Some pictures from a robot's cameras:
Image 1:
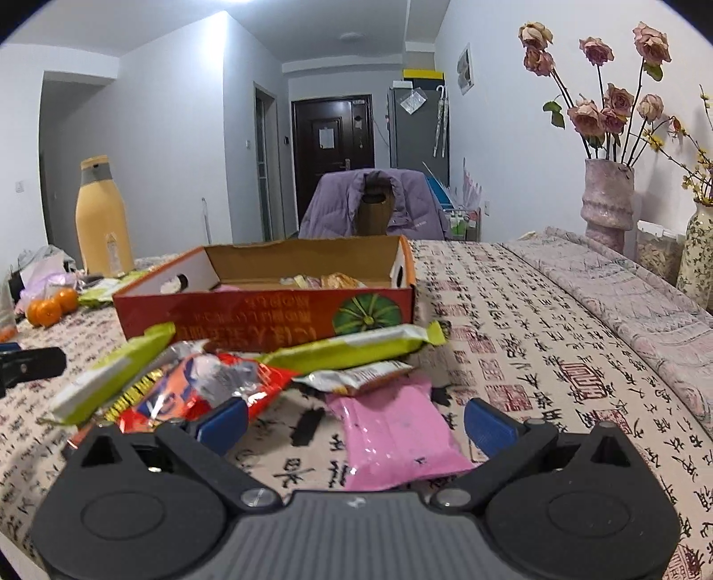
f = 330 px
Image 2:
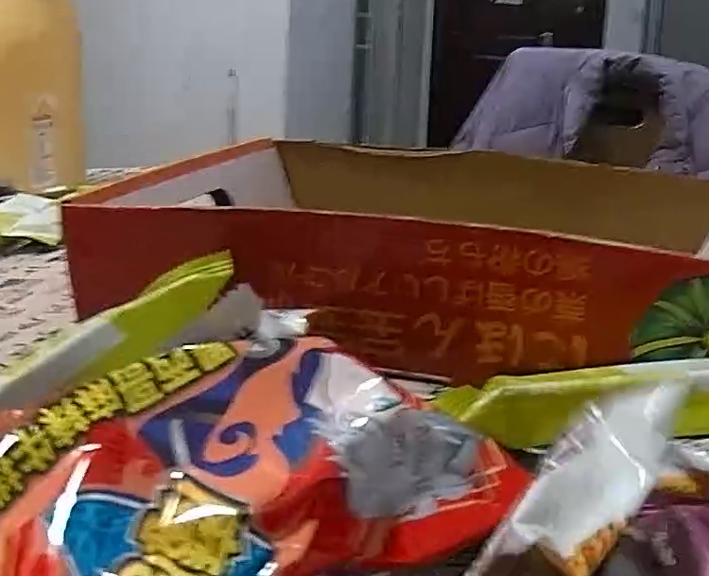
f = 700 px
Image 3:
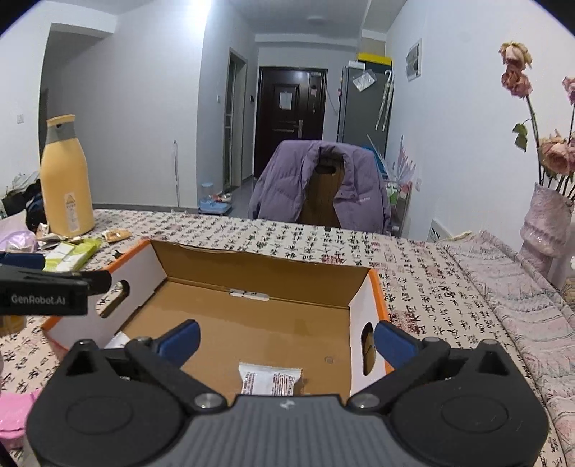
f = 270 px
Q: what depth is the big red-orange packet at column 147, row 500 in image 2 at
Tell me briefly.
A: That's 14.1cm.
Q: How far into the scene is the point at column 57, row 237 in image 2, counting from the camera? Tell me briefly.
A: 51.6cm.
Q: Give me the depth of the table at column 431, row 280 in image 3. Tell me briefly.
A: That's 44.7cm.
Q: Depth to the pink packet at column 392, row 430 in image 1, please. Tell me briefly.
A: Approximately 18.5cm.
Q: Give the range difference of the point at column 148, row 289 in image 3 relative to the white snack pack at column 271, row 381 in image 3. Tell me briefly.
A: Around 11.5cm deeper.
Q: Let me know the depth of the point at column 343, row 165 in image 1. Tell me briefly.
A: 440.9cm, roughly.
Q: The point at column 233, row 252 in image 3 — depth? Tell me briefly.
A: 34.8cm or so.
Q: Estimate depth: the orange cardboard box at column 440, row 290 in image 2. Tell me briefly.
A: It's about 25.6cm away.
